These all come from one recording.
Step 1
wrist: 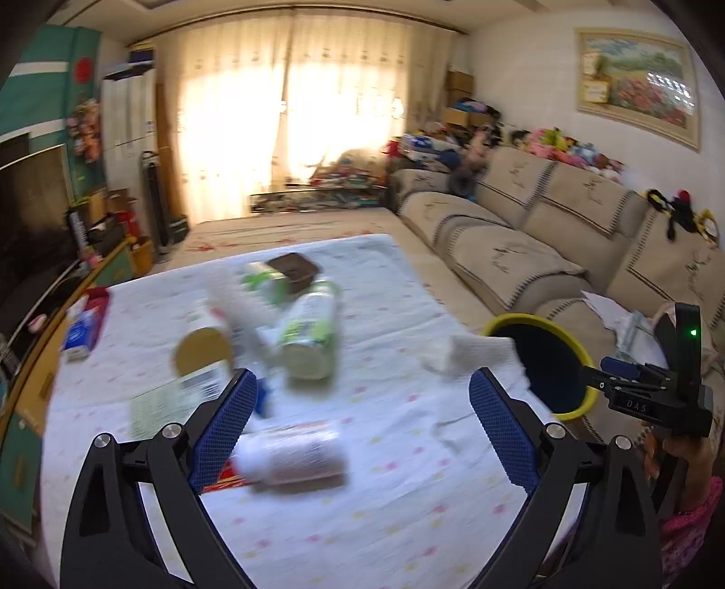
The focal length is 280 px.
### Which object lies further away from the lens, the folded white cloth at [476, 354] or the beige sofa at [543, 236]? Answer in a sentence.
The beige sofa is the farther one.

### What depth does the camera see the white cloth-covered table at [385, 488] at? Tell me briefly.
Around 19.0 centimeters.

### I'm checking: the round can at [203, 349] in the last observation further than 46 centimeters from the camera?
No

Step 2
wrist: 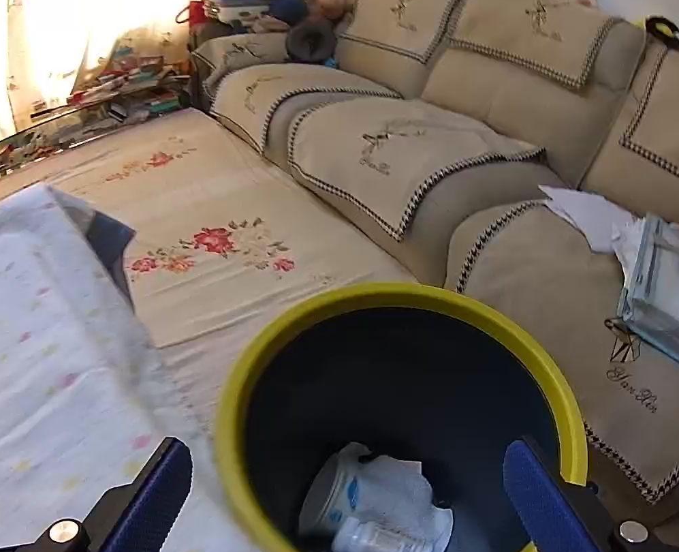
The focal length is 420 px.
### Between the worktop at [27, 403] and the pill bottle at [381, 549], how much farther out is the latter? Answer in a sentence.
I'd say 14.9 centimeters.

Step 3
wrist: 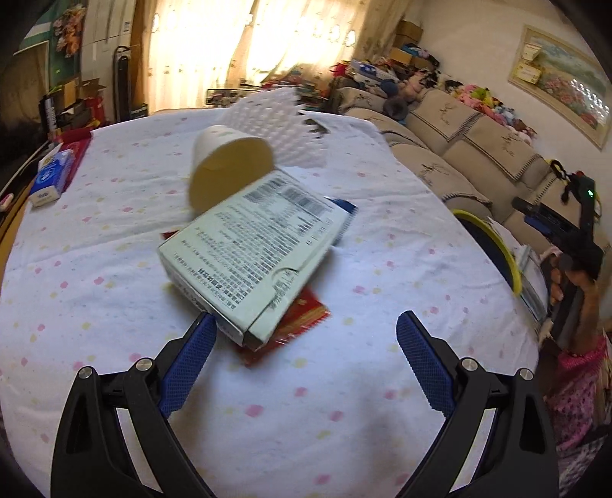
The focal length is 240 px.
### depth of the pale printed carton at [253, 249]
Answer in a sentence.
I'd estimate 12.7 centimeters.

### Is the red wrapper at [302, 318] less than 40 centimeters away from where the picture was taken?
Yes

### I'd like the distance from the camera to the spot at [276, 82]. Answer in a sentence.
It's about 210.5 centimeters away.

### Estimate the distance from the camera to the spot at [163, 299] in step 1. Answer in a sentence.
Its depth is about 36.6 centimeters.

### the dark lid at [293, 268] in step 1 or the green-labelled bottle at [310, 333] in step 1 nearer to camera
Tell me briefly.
Should be the green-labelled bottle.

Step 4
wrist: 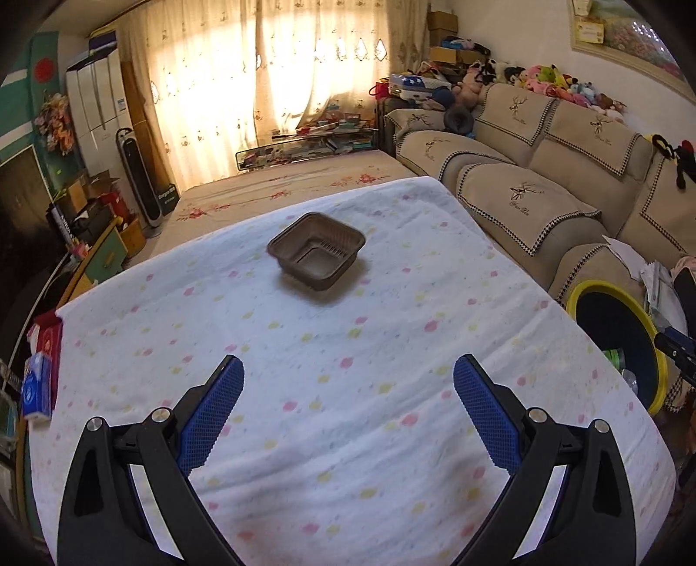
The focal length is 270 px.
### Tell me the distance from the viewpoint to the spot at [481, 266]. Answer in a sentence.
That's 24.3 centimeters.

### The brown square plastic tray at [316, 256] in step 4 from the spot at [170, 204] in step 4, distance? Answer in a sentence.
I get 240.3 centimeters.

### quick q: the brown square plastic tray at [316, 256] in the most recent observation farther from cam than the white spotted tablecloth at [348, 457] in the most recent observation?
Yes

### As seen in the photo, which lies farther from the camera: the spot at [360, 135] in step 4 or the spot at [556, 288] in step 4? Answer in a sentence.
The spot at [360, 135] in step 4 is further away.

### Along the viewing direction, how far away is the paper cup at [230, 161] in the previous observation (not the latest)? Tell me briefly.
Depth: 16.1 centimeters.

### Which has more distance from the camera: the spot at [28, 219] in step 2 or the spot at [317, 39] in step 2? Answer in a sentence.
I think the spot at [317, 39] in step 2.

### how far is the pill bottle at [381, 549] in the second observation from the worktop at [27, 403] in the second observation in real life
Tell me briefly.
Approximately 31.4 centimeters.

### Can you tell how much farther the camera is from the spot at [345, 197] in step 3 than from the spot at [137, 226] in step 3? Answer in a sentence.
That's about 8.9 centimeters.

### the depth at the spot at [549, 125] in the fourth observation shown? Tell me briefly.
Roughly 104.5 centimeters from the viewpoint.

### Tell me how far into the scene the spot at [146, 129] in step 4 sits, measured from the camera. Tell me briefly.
Approximately 161.4 centimeters.

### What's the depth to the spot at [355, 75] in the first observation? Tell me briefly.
207.4 centimeters, roughly.

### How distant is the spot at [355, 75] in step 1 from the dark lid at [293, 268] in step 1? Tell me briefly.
Looks like 269.6 centimeters.

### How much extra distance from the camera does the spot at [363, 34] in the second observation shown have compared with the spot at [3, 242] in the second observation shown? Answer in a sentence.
My estimate is 146.2 centimeters.

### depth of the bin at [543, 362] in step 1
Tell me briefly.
Depth: 45.1 centimeters.

